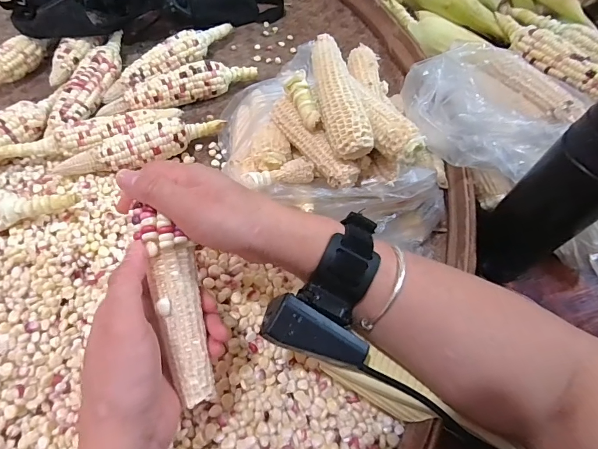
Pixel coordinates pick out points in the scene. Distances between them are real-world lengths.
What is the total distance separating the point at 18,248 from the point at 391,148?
1.281 feet

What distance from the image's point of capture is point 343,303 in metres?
0.272

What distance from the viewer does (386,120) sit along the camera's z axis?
1.129ft

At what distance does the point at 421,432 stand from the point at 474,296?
0.124 m

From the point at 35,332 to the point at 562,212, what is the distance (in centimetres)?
49.1

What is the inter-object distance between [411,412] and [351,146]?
21.6 cm

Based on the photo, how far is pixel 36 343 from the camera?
0.348 m

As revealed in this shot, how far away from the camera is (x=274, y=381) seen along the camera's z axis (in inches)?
13.89

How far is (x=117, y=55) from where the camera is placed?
52.9 centimetres

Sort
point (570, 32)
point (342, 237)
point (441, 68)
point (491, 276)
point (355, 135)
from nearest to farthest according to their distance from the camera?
point (342, 237)
point (355, 135)
point (441, 68)
point (491, 276)
point (570, 32)

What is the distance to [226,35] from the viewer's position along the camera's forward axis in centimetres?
61.7

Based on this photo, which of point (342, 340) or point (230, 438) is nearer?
point (342, 340)

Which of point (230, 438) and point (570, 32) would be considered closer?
point (230, 438)

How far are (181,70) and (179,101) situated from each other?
1.68 inches

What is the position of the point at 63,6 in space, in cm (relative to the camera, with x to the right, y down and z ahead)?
(-35.3, -32.6, 52.2)

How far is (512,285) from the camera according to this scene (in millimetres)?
441

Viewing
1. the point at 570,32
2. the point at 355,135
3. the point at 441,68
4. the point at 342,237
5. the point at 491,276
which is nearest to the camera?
the point at 342,237

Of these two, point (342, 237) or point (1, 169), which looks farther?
point (1, 169)

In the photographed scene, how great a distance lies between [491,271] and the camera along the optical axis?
0.445 meters

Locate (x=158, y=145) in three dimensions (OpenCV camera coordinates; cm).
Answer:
(-17.1, -9.7, 44.7)

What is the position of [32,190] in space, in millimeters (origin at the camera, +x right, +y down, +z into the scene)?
(-317, -42, 434)

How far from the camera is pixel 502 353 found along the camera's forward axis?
0.852ft

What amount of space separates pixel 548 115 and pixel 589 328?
230 mm
